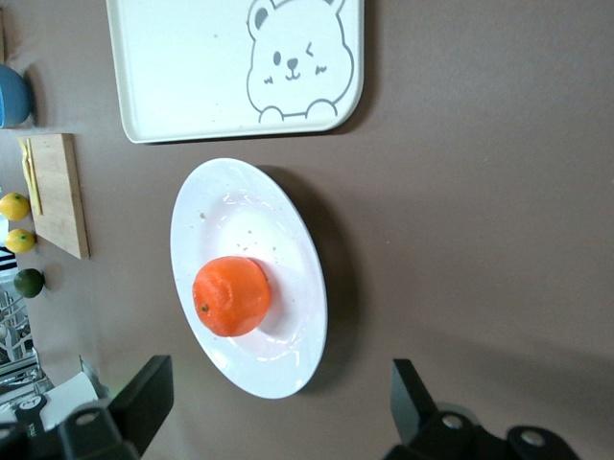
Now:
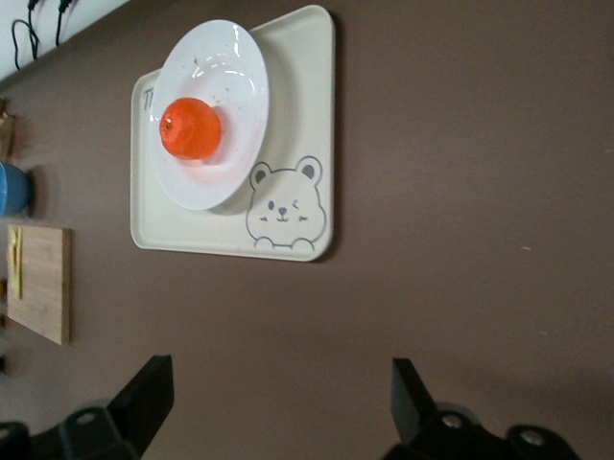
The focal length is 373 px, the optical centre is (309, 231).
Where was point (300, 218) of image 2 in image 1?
[317, 70]
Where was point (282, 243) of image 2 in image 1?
[294, 112]
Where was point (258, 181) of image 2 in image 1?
[259, 26]
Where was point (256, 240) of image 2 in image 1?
[261, 112]
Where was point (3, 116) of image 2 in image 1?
out of view
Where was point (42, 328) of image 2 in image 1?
[64, 243]
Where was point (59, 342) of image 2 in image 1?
[79, 257]
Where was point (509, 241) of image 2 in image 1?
out of view
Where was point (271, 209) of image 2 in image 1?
[277, 64]
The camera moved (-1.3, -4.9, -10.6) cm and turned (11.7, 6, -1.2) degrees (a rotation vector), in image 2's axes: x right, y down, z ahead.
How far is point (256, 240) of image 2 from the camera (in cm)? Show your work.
Same point in image 1: (261, 112)
Lens distortion: small
Without the rotation = (261, 112) rotated by (-11.7, -6, 1.2) degrees = (225, 189)
Shift in y = 189 − 240 = -51 px
Pixels from centre = 189 − 231 = -42 px
Depth = (focal length × move down − pixels from centre × move ahead) / shift = (373 × (-4.9) − (-42) × (-10.6)) / (-51) = (-1827.7 − 445.2) / (-51) = -2272.9 / (-51) = 44.6 cm
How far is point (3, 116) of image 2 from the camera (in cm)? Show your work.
Same point in image 1: out of view, so can't triangulate
Estimated depth ≈ 94.0 cm
